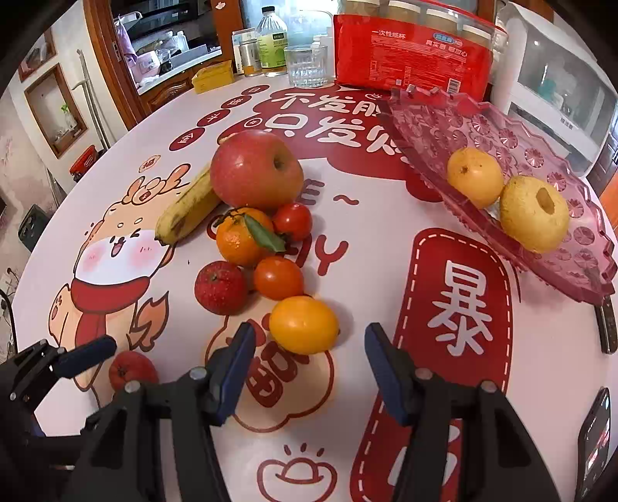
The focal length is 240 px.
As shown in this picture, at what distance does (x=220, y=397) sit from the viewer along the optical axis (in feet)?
0.220

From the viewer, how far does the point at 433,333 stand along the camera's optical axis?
0.435 feet

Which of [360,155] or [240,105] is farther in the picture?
[240,105]

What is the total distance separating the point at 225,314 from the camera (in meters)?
0.140

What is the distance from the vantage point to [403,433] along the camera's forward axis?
0.103 meters

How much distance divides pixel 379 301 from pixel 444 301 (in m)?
0.048

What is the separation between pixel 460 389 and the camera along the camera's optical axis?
0.212ft

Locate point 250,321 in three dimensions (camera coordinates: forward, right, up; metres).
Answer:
(0.145, -0.038, -0.036)

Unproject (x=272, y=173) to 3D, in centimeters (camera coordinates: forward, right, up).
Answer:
(14.7, -2.5, 6.1)

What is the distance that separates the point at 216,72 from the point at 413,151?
57.5cm

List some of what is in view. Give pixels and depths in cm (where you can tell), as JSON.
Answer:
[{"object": "large apple", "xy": [257, 170], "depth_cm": 14.2}, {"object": "yellow-orange citrus", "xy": [304, 324], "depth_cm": 11.5}, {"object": "banana", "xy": [189, 207], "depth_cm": 16.4}, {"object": "leafed mandarin", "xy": [243, 236], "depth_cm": 14.0}, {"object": "red hawthorn-like fruit", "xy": [220, 288], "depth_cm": 12.9}, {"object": "pink glass fruit plate", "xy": [579, 236]}]

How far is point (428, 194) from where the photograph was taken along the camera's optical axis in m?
0.193

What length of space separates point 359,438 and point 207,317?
12.3 cm

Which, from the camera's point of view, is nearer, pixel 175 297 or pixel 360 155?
pixel 175 297

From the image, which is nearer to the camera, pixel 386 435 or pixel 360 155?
pixel 386 435

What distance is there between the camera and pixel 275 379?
0.126 m

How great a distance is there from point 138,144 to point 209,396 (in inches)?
18.72

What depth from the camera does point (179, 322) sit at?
146mm
